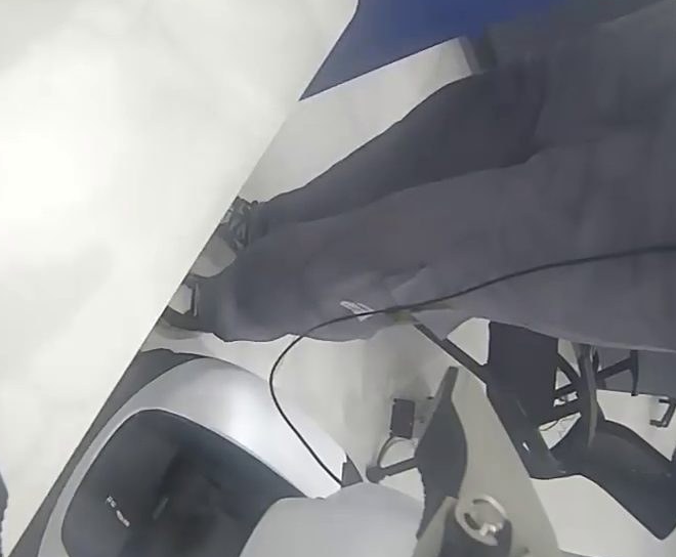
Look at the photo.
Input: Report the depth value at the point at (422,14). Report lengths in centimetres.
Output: about 63.9 centimetres
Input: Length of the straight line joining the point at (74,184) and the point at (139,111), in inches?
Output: about 2.9 inches
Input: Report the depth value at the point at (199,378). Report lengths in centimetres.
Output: about 79.3 centimetres
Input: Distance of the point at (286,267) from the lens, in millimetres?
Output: about 793 millimetres
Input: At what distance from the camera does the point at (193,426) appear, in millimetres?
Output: about 751 millimetres
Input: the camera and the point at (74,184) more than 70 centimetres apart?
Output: no
